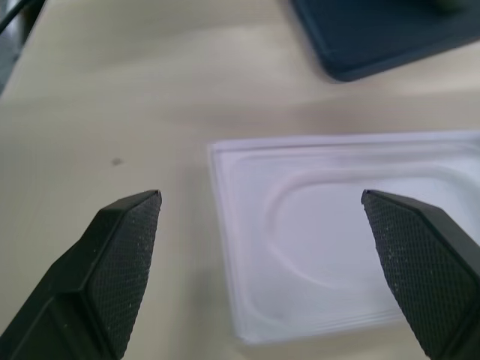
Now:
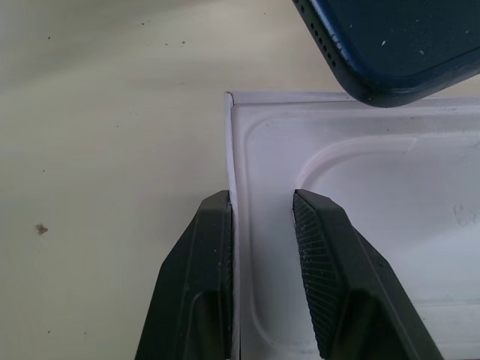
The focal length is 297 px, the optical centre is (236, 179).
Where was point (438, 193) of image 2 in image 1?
[384, 163]
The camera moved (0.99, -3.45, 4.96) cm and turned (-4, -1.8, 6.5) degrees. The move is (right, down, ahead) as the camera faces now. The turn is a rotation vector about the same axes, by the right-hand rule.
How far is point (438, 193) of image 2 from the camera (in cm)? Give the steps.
In image 1: (384, 163)
Lens distortion: small
With the camera's turn undone = (384, 163) rotated by (4, 1.8, -6.5) degrees = (393, 124)
Disparity in y = 124 - 193 = -69 px
Pixels from centre = 124 - 179 = -55 px
Depth = (focal length * move down - pixels from centre * move ahead) / disparity = (297 * (-3.45) - (-55) * 4.96) / (-69) = (-1024.65 - (-272.8)) / (-69) = -751.85 / (-69) = 10.9 cm
